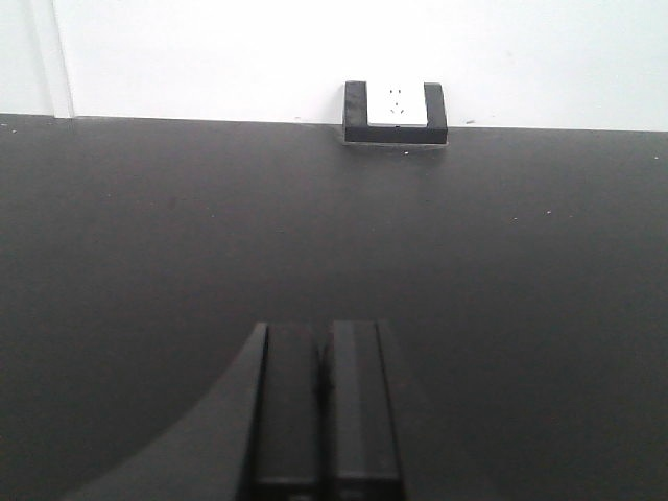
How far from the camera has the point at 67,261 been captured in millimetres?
440

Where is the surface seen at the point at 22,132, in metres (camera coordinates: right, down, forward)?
(-0.422, -0.135, 0.731)

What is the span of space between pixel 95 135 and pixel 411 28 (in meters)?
0.48

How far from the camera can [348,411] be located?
3.39 inches

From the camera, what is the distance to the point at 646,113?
82.0cm

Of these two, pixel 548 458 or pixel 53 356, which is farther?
pixel 53 356

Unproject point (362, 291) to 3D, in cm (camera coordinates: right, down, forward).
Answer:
(3.3, 5.2, 41.6)

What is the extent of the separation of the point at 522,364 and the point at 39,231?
431 millimetres

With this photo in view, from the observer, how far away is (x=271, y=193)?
581 mm

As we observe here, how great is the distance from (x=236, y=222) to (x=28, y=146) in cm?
36.0

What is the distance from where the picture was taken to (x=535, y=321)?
0.39m

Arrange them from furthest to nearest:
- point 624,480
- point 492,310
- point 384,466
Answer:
point 492,310 > point 624,480 > point 384,466

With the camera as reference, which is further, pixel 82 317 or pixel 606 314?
pixel 606 314

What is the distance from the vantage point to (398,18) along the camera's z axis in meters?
0.75

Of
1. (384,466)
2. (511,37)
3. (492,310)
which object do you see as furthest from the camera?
(511,37)

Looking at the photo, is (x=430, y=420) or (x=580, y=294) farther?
(x=580, y=294)

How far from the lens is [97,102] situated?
803mm

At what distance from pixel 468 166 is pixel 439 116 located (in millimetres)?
112

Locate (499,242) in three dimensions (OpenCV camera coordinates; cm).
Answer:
(17.0, 1.4, 49.7)

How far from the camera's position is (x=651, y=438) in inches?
11.66

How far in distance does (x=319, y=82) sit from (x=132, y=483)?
770 mm

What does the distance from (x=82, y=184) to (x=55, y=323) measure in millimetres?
258

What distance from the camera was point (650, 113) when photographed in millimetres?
820
